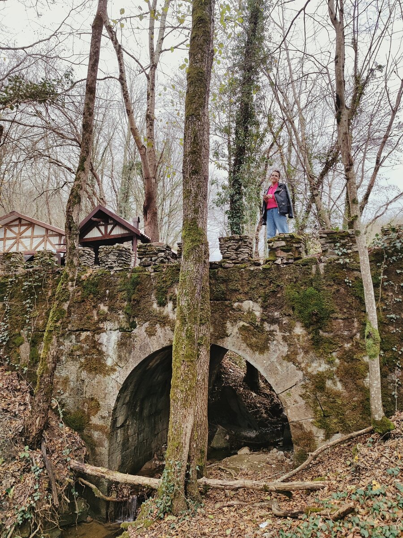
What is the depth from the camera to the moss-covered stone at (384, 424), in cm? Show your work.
Opposite edges: (373, 430), (393, 423)
Physical size parallel to the image plane ~ 25.8 cm
Size in the image = sqrt((393 - 373)**2 + (430 - 423)**2) = 21 px
Focal length ~ 310 px
Distance = focal length * physical size / size in the image = 310 * 25.8 / 21 = 380.9 cm
